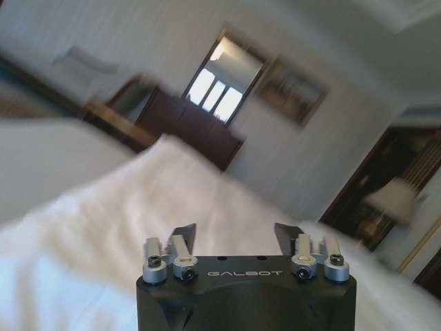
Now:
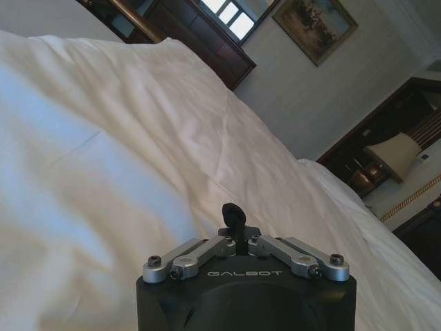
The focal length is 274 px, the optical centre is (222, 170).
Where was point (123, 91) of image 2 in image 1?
[121, 233]
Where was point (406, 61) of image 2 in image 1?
[379, 113]
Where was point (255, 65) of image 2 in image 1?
[242, 142]
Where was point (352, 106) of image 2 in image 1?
[342, 160]
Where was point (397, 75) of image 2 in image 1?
[375, 125]
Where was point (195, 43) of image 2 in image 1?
[186, 133]
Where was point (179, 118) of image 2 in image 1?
[168, 239]
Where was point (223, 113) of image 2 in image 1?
[211, 212]
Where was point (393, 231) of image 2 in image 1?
[413, 281]
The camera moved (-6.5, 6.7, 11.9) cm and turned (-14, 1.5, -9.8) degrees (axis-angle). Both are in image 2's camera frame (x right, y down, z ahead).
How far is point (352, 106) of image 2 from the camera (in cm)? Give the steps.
Same point in image 1: (342, 160)
Lens distortion: small
Corrected for the turn = (342, 160) rotated by (14, -1.5, 9.8) degrees = (343, 113)
Disparity in x = 343 - 352 = -9 px, too small to triangulate
Estimated depth ≈ 350.4 cm
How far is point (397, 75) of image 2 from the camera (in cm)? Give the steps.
Same point in image 1: (375, 125)
Lens distortion: small
Corrected for the turn = (375, 125) rotated by (14, -1.5, 9.8) degrees = (386, 82)
Disparity in x = 386 - 397 = -11 px
Pixels from centre = 386 - 222 = 164 px
Depth = (focal length * move right - pixels from centre * move ahead) / disparity = (274 * (-6.5) - 164 * 11.9) / (-11) = (-1781 - 1951.6) / (-11) = -3732.6 / (-11) = 339.3 cm
